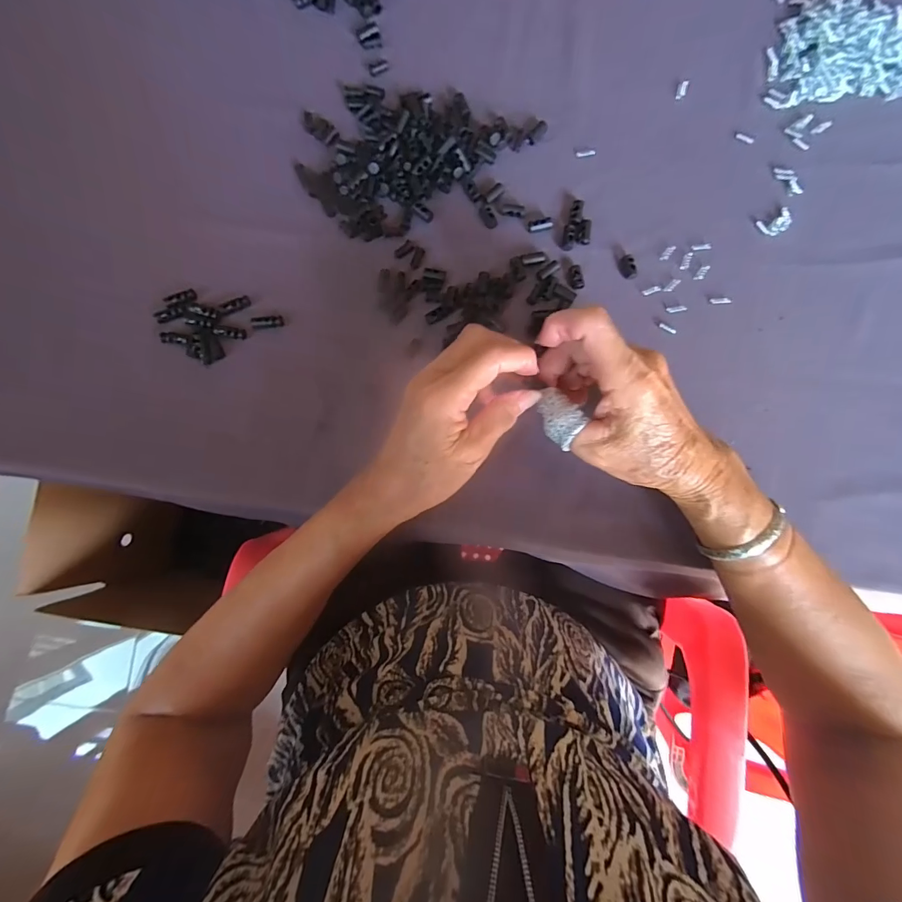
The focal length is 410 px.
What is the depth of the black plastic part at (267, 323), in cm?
34.2
